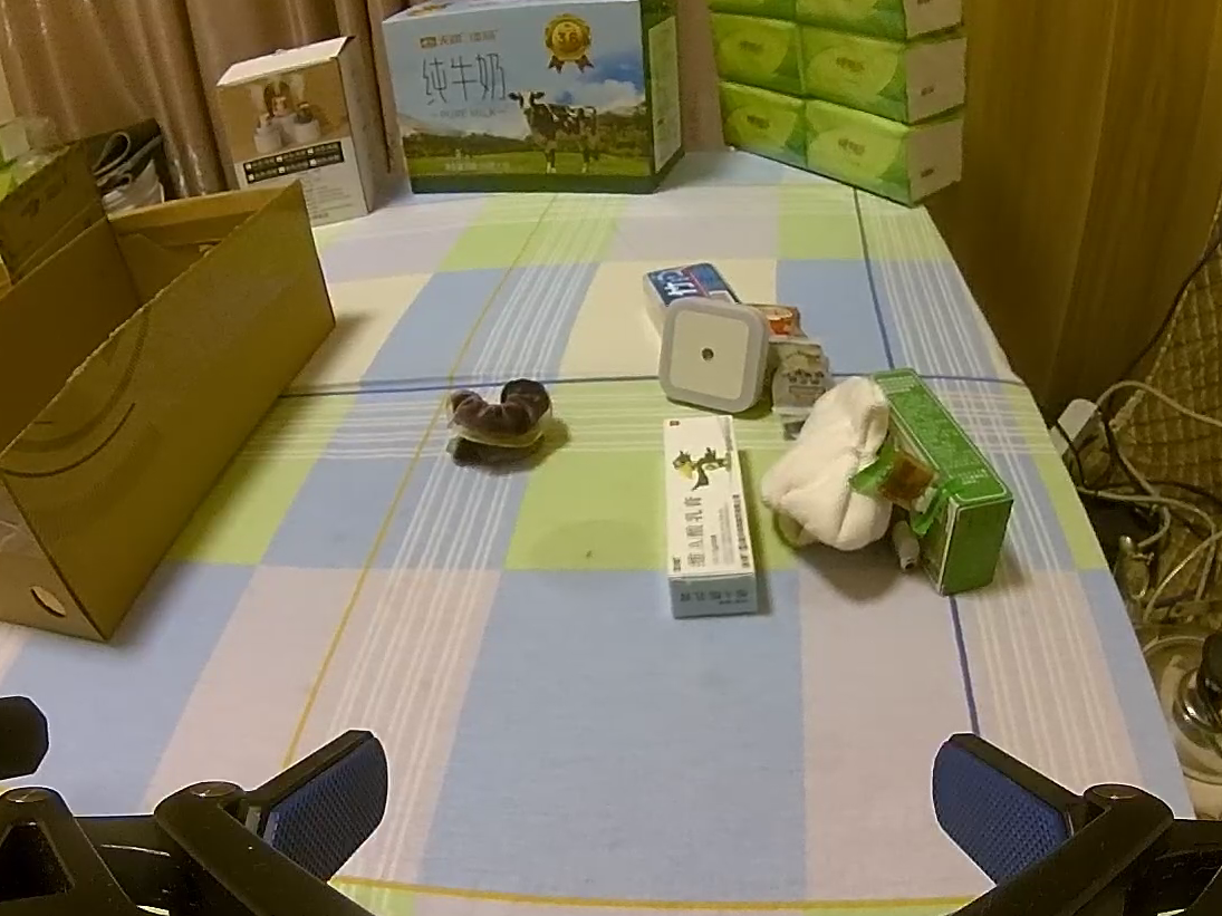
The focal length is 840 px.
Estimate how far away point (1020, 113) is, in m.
0.79
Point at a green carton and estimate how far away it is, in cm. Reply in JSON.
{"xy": [963, 516], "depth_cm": 35.8}
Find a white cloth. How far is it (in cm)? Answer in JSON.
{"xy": [808, 490], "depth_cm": 38.2}
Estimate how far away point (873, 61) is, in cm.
65.1
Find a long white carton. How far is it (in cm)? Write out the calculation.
Position in the image: (703, 475)
Opposite edges: (665, 519), (747, 512)
Apparent size = √((747 - 665)² + (519 - 512)²) = 82 px
Actual size ≈ 4.0 cm
Depth = focal length × actual size / apparent size = 840 × 4.0 / 82 = 41.0 cm
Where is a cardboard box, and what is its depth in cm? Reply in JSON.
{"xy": [39, 465], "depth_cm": 33.6}
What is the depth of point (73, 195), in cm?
119.7
